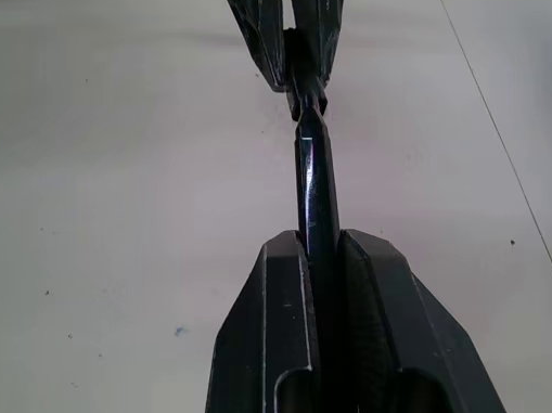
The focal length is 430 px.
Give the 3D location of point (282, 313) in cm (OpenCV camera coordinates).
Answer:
(0.1, 1.7, 6.5)

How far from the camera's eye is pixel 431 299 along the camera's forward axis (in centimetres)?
6.9

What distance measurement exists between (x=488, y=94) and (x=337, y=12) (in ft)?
0.827

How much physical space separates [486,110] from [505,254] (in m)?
0.116

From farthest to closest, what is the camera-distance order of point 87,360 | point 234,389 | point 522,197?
point 522,197 → point 87,360 → point 234,389

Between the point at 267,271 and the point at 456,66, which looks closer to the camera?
the point at 267,271

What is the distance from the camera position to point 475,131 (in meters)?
0.301

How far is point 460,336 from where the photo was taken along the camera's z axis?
6.4 centimetres

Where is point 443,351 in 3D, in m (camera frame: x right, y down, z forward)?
(0.024, 0.021, 0.060)

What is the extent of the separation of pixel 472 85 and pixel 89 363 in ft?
1.017

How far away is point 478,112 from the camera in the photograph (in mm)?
312

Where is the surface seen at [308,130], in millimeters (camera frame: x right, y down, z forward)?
(8, -19, 107)

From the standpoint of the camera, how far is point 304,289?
0.070 metres

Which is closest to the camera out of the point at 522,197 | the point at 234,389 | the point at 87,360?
the point at 234,389

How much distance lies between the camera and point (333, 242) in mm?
90

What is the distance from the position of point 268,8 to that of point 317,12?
13 mm

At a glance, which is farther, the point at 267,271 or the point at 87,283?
the point at 87,283

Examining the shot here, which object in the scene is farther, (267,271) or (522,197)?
(522,197)

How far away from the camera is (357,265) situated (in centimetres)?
7.6

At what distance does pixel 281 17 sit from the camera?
4.54 inches

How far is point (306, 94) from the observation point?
11.2cm
